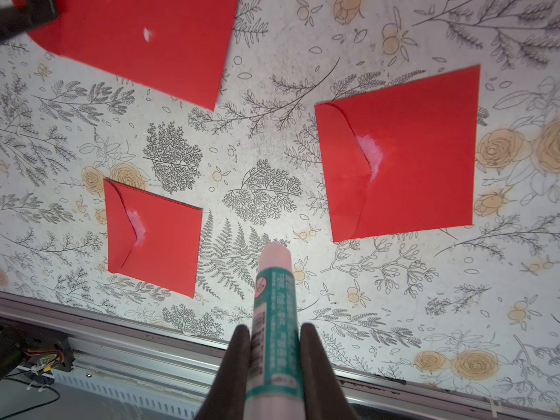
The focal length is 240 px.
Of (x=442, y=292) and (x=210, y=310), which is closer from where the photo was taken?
(x=442, y=292)

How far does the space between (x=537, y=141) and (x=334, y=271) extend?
0.19 metres

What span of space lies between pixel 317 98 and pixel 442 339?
279 millimetres

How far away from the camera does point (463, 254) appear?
0.23 metres

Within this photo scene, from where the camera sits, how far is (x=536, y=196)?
0.666 ft

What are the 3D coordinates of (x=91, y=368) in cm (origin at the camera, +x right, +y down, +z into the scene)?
(-27.3, 21.3, 33.4)

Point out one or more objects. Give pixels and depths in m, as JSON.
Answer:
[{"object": "glue stick", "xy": [273, 309], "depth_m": 0.088}, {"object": "metal rail", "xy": [159, 349], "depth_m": 0.300}]

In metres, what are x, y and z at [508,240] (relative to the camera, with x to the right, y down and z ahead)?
(0.207, 0.026, 0.219)

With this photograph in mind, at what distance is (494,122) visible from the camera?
0.18m

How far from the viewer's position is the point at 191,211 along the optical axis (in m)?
0.23

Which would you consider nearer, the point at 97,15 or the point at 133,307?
the point at 97,15

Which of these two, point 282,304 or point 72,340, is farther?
point 72,340

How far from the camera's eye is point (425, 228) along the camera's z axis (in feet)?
0.70

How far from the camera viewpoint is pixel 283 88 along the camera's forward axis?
184 mm

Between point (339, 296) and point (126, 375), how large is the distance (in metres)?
0.32

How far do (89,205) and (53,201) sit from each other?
0.130ft

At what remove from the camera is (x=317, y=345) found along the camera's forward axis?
0.08 metres

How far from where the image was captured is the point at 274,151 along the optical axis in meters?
0.20
